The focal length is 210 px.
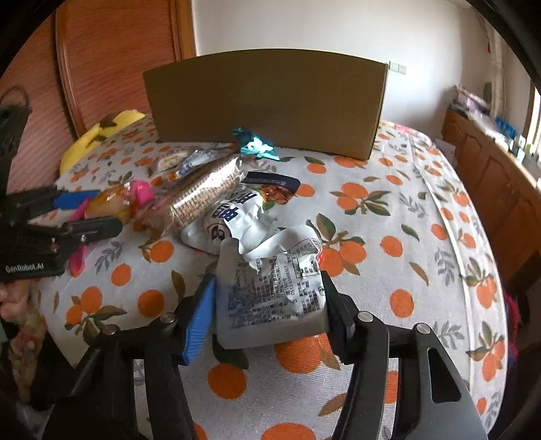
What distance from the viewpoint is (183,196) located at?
0.445ft

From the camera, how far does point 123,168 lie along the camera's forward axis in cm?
24.1

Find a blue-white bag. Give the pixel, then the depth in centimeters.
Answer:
[233,213], 14.0 centimeters

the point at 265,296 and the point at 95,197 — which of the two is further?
the point at 95,197

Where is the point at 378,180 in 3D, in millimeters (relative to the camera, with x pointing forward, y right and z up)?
(198, 123, 47)

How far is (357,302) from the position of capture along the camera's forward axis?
11.3cm

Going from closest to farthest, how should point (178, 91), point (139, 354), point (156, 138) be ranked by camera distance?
point (139, 354), point (178, 91), point (156, 138)

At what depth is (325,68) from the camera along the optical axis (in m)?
0.156

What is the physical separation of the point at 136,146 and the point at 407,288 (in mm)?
402

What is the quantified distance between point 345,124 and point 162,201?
196 millimetres

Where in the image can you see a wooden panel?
(112, 61)

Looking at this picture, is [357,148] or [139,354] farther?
[357,148]

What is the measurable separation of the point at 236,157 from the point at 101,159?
0.992ft

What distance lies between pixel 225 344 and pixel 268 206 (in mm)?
111

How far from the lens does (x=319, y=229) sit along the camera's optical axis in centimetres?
15.4

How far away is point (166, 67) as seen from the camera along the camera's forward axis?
18.3cm

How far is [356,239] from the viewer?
5.77 inches

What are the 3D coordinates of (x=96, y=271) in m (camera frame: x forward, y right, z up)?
(0.128, -0.140, -0.039)

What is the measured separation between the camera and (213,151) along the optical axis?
0.206 meters

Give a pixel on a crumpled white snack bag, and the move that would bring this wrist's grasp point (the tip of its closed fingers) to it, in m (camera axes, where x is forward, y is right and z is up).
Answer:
(271, 291), offset (-0.035, 0.002, 0.005)
